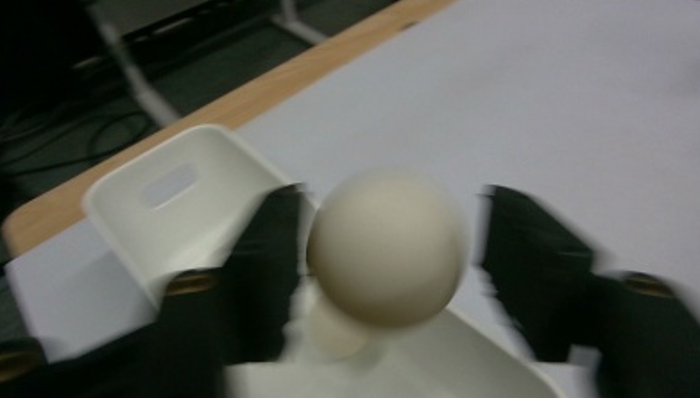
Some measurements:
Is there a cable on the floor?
Yes, a dark cable lies on the floor.

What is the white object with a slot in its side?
It is a white plastic bin.

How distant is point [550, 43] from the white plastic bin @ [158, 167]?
About 46.6 cm.

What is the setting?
A table with a pale covering, indoors

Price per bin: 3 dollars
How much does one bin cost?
3 dollars

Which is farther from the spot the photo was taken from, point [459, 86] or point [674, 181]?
point [459, 86]

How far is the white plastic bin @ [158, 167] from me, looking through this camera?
Somewhere near 27.1 cm.

